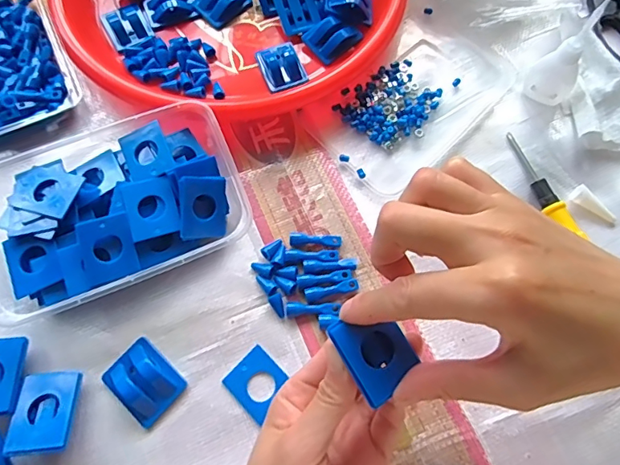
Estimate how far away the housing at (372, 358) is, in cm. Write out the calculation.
Edge pixels: (334, 320), (386, 402)
Real size ≈ 4.9 cm
Apparent size = sqrt((386 - 334)^2 + (402 - 320)^2) = 97 px
Focal length ≈ 490 px
Distance from the camera = focal length * real size / apparent size = 490 * 4.9 / 97 = 24.8 cm
